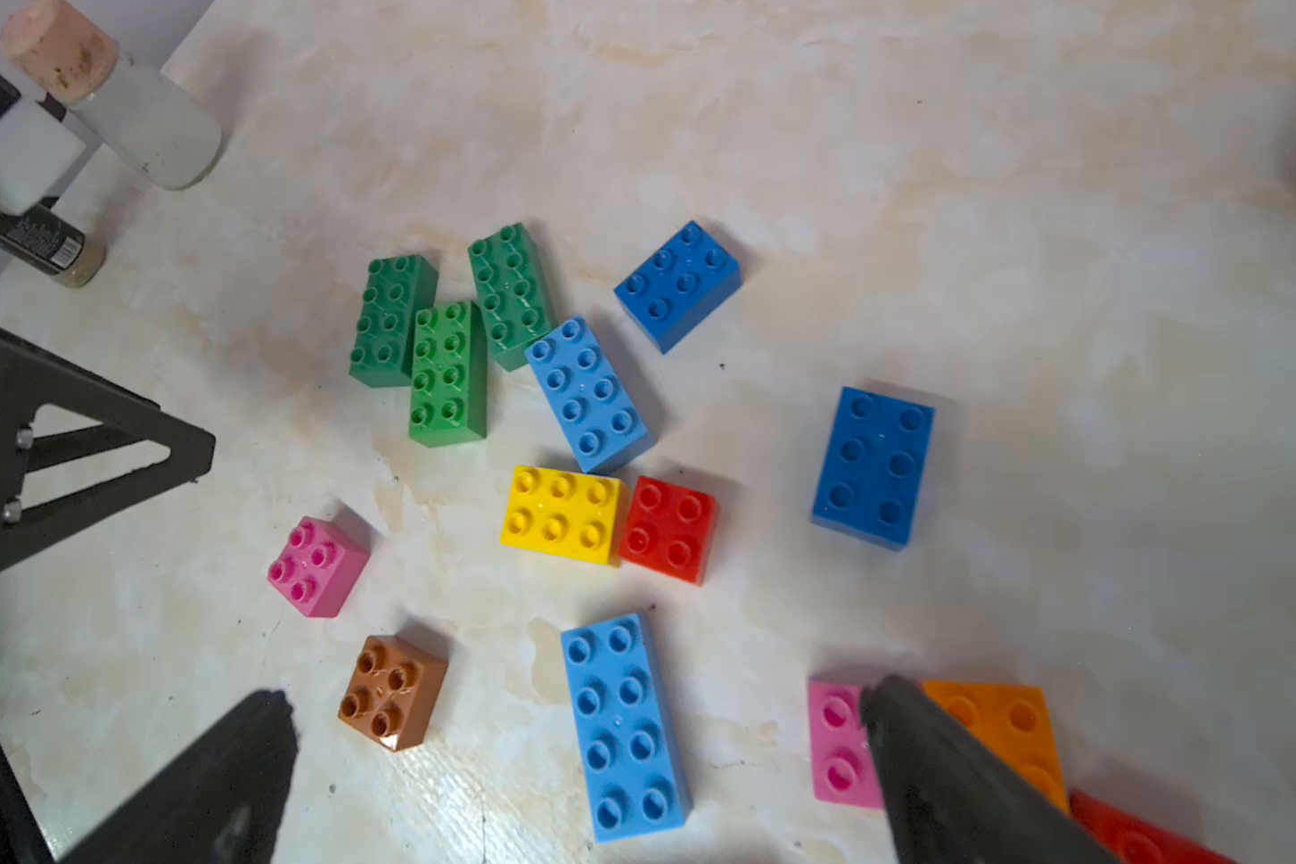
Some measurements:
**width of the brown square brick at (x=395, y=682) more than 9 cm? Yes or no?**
No.

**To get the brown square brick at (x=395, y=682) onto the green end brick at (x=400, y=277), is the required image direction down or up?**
Up.

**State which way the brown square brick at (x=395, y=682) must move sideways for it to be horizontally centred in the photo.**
Right.

